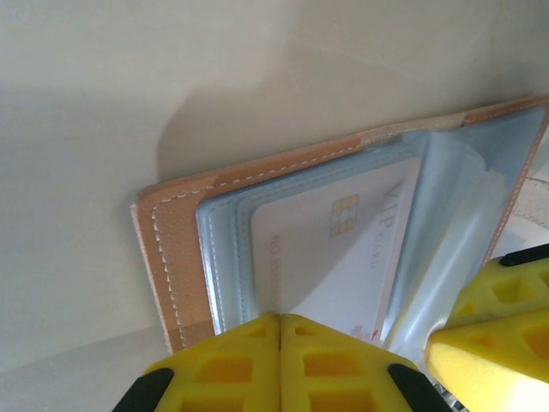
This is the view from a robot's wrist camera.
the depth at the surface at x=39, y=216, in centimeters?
The surface at x=39, y=216 sits about 6.1 centimeters away.
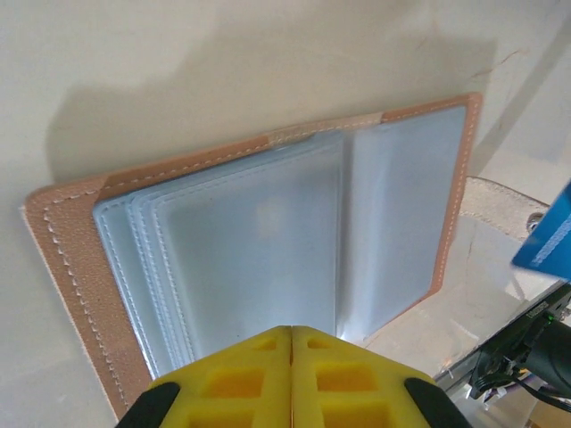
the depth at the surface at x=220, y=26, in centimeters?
The surface at x=220, y=26 sits about 8.1 centimeters away.
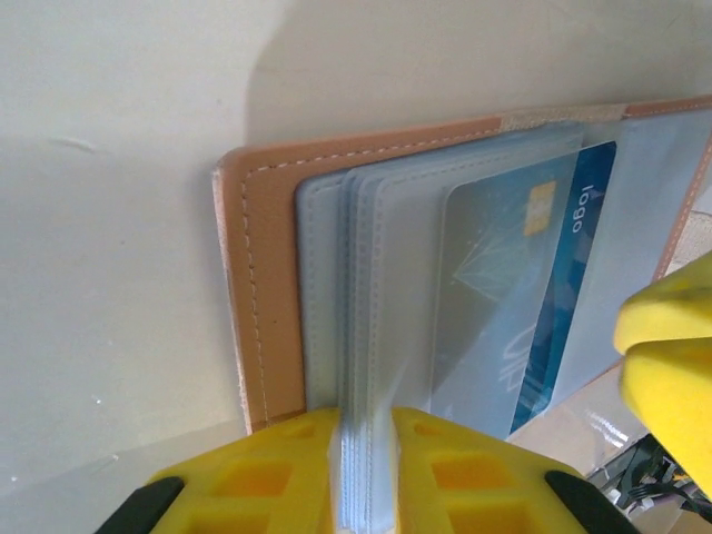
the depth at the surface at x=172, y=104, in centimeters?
The surface at x=172, y=104 sits about 5.8 centimeters away.
